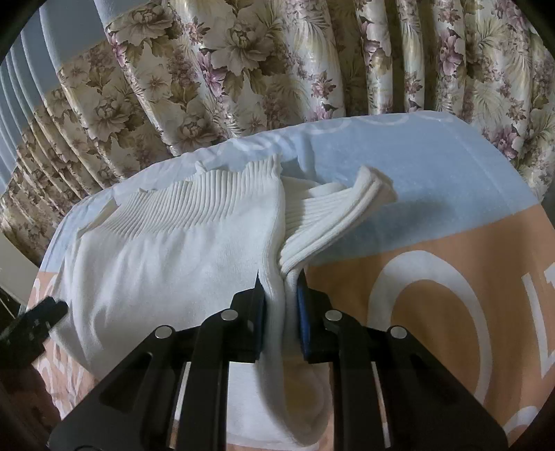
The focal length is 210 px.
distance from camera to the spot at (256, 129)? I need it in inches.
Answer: About 18.9 inches.
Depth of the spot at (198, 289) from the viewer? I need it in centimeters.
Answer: About 16.3 centimeters.
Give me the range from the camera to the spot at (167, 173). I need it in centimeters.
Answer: About 32.8 centimeters.
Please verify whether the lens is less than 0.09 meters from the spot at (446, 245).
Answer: No.
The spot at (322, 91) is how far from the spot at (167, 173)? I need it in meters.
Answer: About 0.348 meters.
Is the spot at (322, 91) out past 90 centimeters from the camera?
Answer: No.
